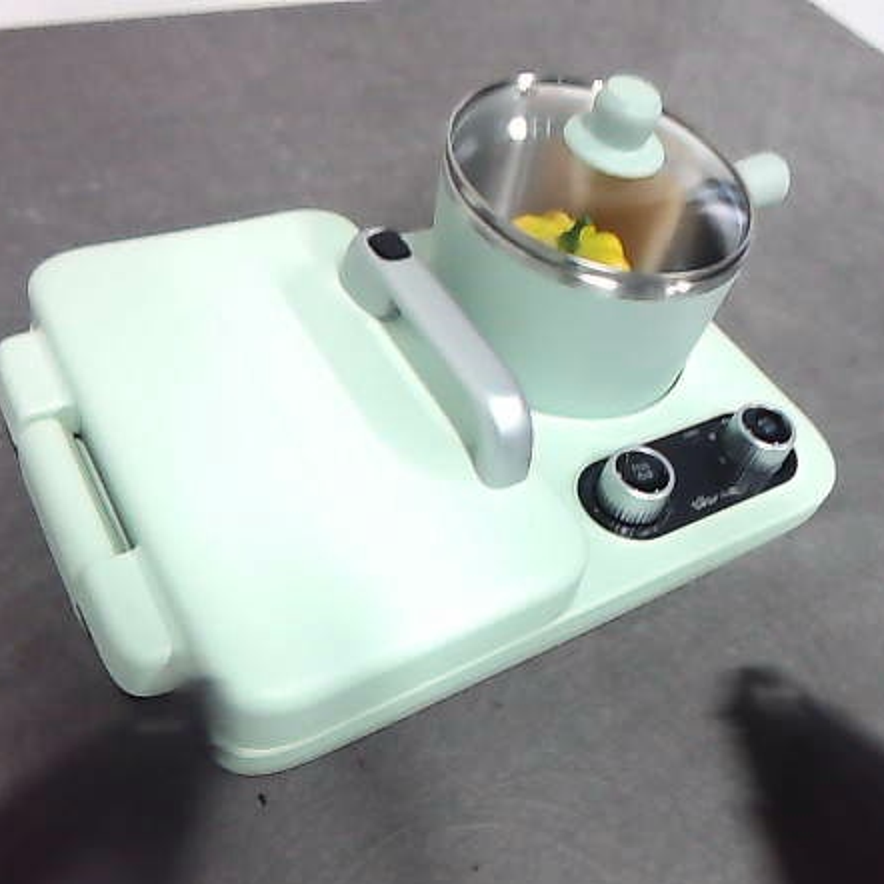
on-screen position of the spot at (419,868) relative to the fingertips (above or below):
below
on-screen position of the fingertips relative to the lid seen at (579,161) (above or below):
below
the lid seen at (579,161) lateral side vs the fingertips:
right
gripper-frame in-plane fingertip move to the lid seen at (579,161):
right: 47 millimeters, up: 62 millimeters
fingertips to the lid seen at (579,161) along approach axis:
346 millimeters
